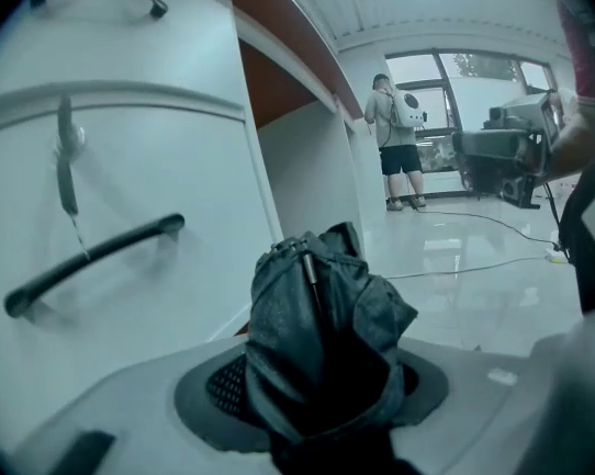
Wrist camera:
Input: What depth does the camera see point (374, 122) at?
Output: About 170.2 centimeters from the camera.
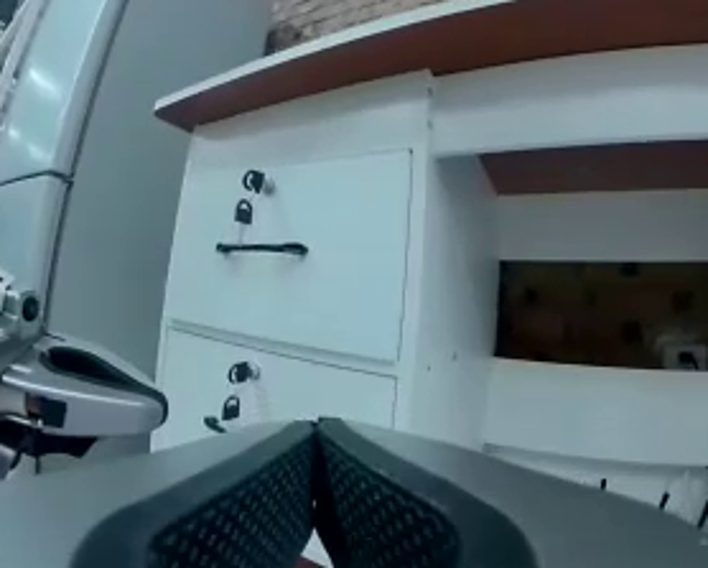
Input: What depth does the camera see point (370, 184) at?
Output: About 33.1 centimeters from the camera.
